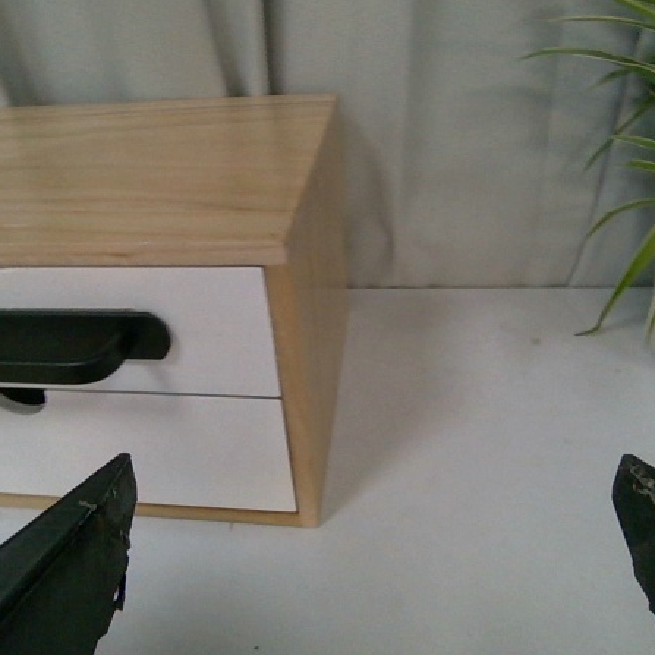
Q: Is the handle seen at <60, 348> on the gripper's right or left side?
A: Left.
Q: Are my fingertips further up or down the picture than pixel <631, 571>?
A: Up.
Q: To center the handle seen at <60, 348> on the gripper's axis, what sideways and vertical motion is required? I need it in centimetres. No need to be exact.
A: 13 cm left, 8 cm down.
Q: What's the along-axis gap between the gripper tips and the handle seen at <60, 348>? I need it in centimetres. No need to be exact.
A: Approx. 17 cm.
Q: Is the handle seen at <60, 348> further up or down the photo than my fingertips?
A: Up.
